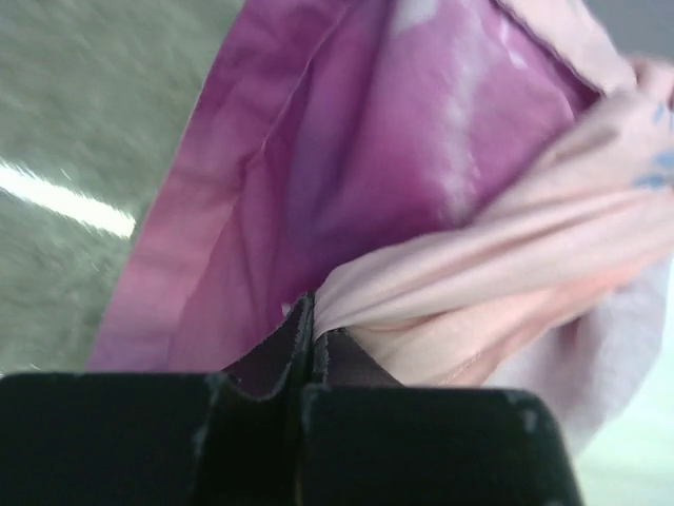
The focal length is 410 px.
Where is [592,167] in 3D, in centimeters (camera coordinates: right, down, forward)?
(9.6, -3.3, 15.2)

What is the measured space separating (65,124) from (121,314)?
13.1 cm

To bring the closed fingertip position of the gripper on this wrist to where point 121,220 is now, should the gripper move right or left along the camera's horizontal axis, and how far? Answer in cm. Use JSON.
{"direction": "left", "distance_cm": 14.3}

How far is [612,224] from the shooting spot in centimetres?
15.0

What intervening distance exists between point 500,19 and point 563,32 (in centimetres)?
3.0

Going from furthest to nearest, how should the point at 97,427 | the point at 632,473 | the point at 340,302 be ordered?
the point at 632,473
the point at 340,302
the point at 97,427

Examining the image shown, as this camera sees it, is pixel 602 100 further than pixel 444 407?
Yes

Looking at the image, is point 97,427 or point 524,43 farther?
point 524,43

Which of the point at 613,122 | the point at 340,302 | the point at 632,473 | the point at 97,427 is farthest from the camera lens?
the point at 632,473

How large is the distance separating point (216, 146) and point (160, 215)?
64mm

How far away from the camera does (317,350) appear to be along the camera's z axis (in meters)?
0.096

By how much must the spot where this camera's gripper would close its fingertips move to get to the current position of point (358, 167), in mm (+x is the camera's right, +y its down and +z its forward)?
(16, -55, 23)

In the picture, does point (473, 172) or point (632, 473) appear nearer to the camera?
point (473, 172)

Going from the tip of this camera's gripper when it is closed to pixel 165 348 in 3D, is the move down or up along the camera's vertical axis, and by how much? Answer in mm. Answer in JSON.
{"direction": "down", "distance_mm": 47}

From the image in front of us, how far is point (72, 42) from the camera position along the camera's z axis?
27.3 centimetres

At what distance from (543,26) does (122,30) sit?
27.3cm

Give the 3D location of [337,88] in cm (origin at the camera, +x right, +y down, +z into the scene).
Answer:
(0.1, -7.8, 19.2)

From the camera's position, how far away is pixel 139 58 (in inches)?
11.54

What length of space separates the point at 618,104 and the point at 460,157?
0.067 metres

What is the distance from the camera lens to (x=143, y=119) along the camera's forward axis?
29.4 centimetres

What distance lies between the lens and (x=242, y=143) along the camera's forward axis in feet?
0.882

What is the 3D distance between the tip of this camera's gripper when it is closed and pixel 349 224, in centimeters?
4.1

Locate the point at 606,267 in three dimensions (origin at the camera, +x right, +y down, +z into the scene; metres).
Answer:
(0.101, 0.004, 0.152)

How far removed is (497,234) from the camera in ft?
0.458

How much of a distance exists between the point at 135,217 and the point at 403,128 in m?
0.214

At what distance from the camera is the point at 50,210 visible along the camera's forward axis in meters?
0.265

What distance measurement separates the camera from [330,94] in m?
0.194
